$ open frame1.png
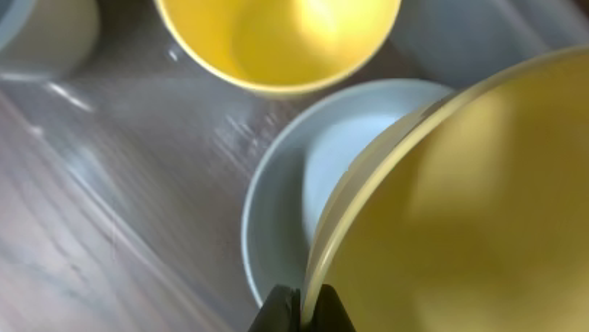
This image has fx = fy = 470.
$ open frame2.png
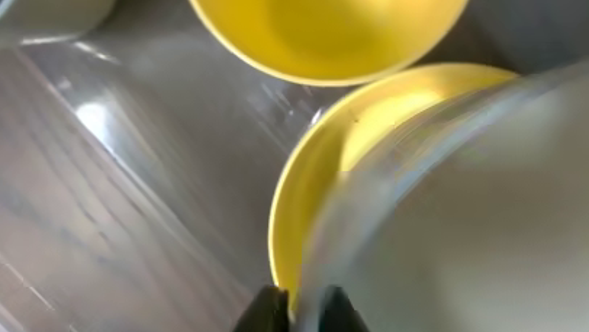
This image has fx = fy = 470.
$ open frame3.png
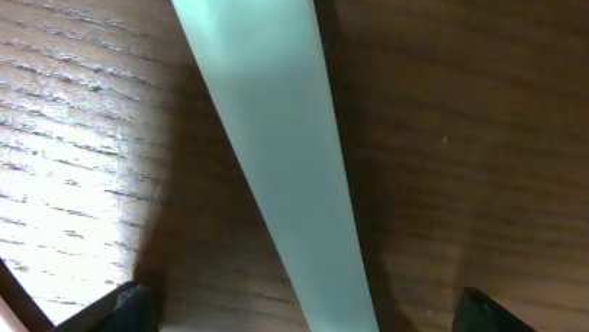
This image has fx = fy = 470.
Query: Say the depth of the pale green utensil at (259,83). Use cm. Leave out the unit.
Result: 7.7
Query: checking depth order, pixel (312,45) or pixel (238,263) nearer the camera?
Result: pixel (312,45)
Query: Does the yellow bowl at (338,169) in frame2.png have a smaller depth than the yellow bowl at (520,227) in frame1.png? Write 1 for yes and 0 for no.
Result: 0
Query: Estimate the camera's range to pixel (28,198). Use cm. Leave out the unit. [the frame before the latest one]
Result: 22.9
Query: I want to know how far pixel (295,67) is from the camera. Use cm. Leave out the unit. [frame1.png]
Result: 22.7
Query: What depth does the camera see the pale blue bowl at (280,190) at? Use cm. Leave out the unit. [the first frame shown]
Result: 21.5
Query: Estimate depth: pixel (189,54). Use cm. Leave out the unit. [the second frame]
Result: 21.2
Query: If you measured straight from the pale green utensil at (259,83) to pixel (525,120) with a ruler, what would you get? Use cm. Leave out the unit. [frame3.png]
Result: 5.1
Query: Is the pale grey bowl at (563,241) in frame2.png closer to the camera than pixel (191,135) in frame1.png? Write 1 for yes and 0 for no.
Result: 1
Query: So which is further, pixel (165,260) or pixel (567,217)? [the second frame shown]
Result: pixel (165,260)
